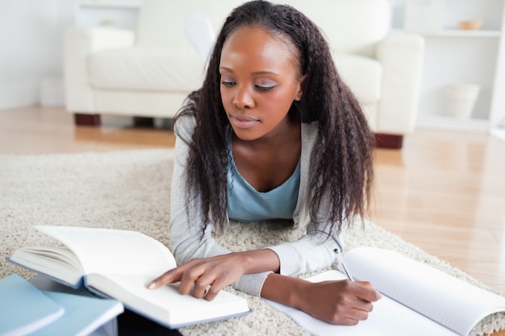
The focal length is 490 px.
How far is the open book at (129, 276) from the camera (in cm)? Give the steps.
Endpoints: (36, 225), (250, 312)
Real span ≈ 35.0 cm
Span in pixels = √((250 - 36)² + (312 - 225)²) = 231 px
Depth = focal length · real span / span in pixels = 490 · 35.0 / 231 = 74.2 cm
